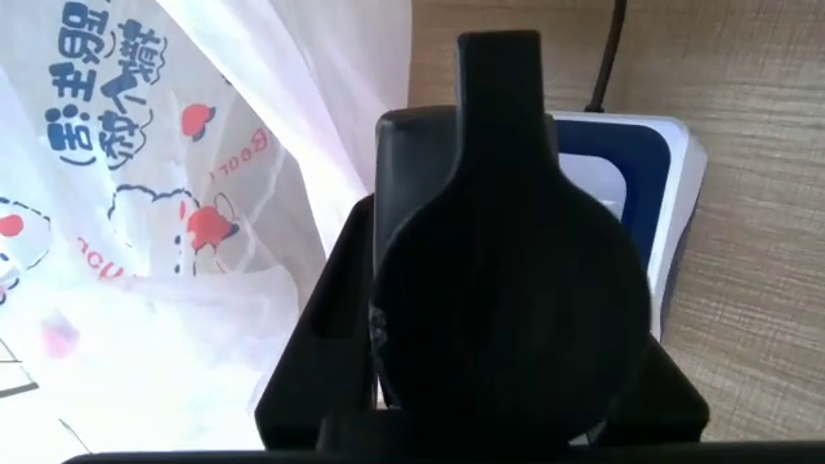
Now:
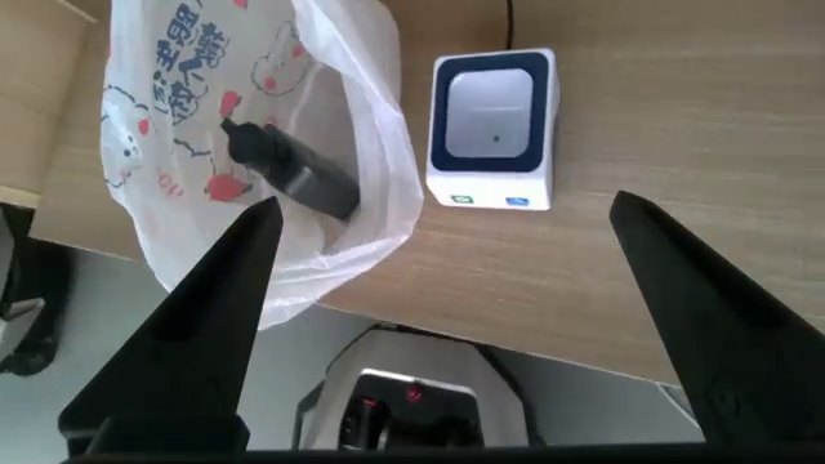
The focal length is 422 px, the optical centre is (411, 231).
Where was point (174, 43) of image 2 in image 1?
[81, 61]
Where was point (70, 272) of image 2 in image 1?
hidden
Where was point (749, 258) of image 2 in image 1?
out of view
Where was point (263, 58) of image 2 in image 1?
hidden
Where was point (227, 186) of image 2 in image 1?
[208, 225]
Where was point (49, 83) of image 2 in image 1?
hidden
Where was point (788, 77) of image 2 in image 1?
out of view
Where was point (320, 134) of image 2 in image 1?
hidden
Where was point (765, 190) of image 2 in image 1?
out of view
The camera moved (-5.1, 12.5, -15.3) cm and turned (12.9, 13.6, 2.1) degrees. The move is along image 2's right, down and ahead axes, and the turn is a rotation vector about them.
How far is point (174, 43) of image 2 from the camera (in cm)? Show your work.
Match in image 1: (81, 61)
Lens distortion: small
Corrected for the turn = (81, 61) rotated by (-12.9, -13.6, -2.1) degrees = (-93, 152)
Parallax in x = -93 - 174 = -267 px
Pixels from centre = -93 - 411 = -504 px
Depth = (focal length * move right - pixels from centre * move ahead) / parallax = (422 * (-5.1) - (-504) * (-15.3)) / (-267) = (-2152.2 - 7711.2) / (-267) = -9863.4 / (-267) = 36.9 cm
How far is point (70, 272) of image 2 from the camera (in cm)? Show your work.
Match in image 1: hidden, so can't triangulate
Depth by eye: about 156.3 cm
